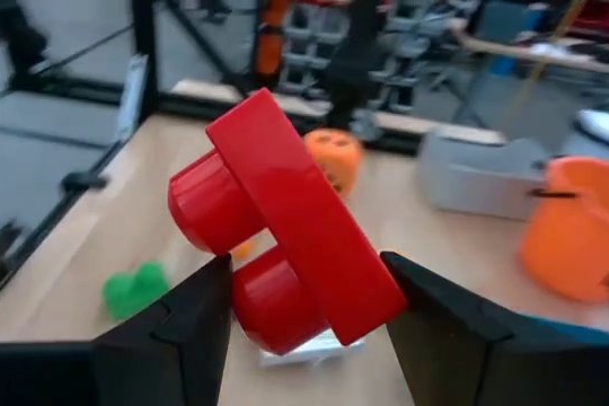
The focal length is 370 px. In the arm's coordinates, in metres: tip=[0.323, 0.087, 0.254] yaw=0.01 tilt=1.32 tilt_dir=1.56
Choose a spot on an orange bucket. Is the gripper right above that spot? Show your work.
Orange bucket: pixel (575, 248)
Spot straight below the gripper: (304, 267)
Error right in the picture: about 0.349 m
Error up in the picture: about 0.228 m
Picture right, in the arm's axes = (cos(yaw), sin(yaw)) = (cos(0.01), sin(0.01)) = (1.000, 0.010)
Picture up, in the arm's axes = (-sin(yaw), cos(yaw)) = (-0.010, 1.000)
Move = error right * picture right + error up * picture up = 0.349 * (1.000, 0.010) + 0.228 * (-0.010, 1.000) = (0.347, 0.231) m
Goal = tip + move = (0.323, 0.087) + (0.347, 0.231) = (0.670, 0.318) m
Distance to move = sqrt(0.347^2 + 0.231^2) = 0.417 m
Lined up (within 0.02 m)? 0.417 >= 0.02, so no
